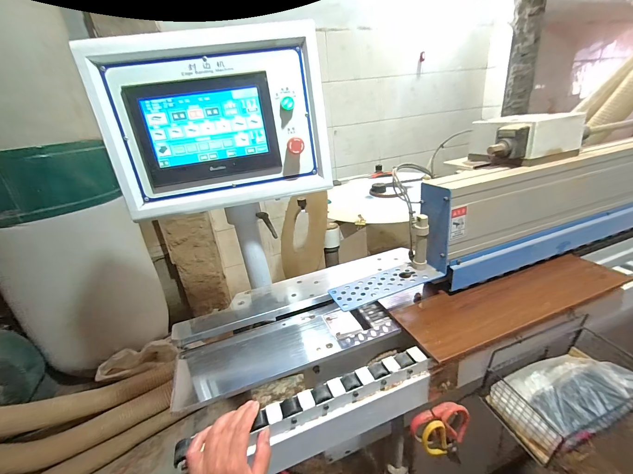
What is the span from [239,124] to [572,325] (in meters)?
0.80

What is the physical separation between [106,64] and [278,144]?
0.34 meters

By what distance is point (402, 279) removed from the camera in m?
0.58

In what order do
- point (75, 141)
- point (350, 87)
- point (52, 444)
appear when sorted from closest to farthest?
point (52, 444) < point (75, 141) < point (350, 87)

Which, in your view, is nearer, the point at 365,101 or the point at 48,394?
the point at 48,394

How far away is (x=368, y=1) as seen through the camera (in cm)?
205.0

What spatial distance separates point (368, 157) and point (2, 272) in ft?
7.66

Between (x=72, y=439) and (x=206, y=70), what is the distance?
5.338ft

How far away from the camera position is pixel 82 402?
4.359ft

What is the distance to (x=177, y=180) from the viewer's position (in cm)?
61.6

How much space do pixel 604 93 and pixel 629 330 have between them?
1.06 m

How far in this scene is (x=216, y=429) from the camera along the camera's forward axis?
39.1 centimetres

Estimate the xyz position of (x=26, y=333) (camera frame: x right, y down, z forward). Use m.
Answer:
(-1.414, 0.471, 1.415)

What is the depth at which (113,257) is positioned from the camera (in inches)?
62.98

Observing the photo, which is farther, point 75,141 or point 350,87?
point 350,87

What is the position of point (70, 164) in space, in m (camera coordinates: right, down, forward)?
(-1.149, -0.340, 1.355)

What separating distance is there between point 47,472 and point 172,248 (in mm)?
1123

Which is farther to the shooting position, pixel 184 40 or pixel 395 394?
pixel 184 40

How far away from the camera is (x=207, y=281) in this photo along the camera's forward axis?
6.610 feet

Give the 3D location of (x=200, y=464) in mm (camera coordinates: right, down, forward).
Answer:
(-148, 292, 372)

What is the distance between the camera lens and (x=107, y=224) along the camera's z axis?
1.55 m

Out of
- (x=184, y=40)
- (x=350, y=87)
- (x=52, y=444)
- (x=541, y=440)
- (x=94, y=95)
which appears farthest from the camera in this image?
(x=350, y=87)

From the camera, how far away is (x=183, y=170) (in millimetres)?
608
